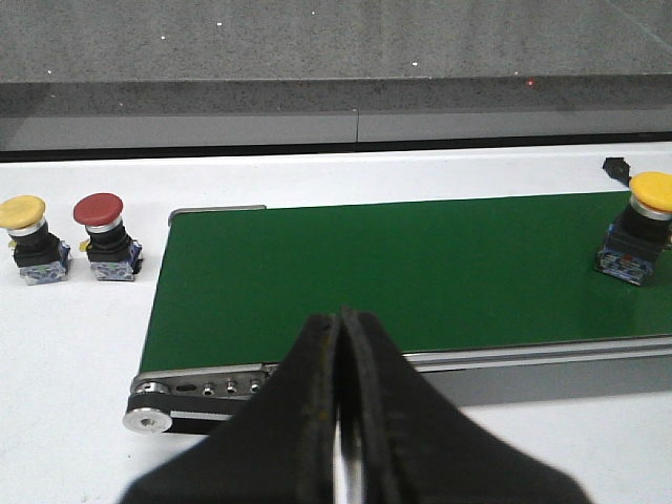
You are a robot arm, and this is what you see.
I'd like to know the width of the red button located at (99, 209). It's about 3.7 centimeters across.
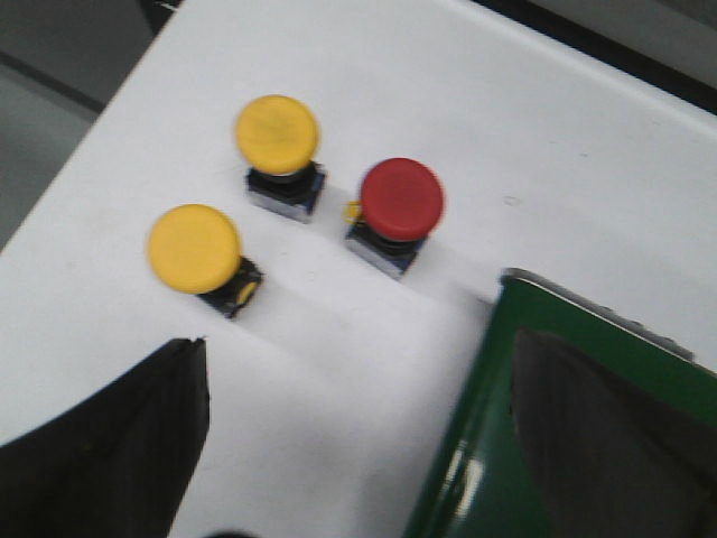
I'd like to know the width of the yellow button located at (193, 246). It's about 3.7 centimeters across.
